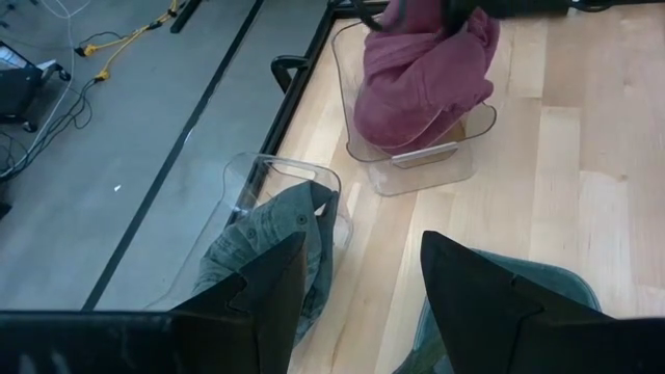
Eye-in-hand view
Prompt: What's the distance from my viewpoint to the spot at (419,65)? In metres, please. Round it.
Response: 0.36 metres.

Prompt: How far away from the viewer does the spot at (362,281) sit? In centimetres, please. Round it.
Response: 43 centimetres.

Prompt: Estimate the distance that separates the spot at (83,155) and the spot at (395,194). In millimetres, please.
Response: 2377 millimetres.

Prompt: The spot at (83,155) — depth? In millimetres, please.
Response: 2126 millimetres.

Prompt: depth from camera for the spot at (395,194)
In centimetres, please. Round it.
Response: 47 centimetres.

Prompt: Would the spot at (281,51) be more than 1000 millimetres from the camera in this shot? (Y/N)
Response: Y.

